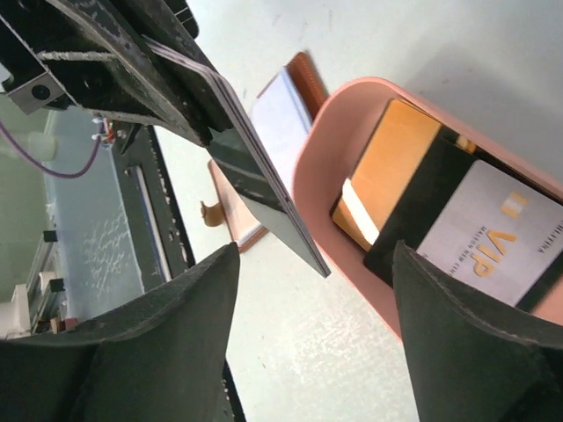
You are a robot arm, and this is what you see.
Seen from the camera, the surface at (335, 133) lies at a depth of 23.8cm.
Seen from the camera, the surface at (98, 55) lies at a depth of 13.0cm.
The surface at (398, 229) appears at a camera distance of 21.1cm.
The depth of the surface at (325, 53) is 28.3cm.
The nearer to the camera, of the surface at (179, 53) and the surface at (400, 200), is the surface at (179, 53).
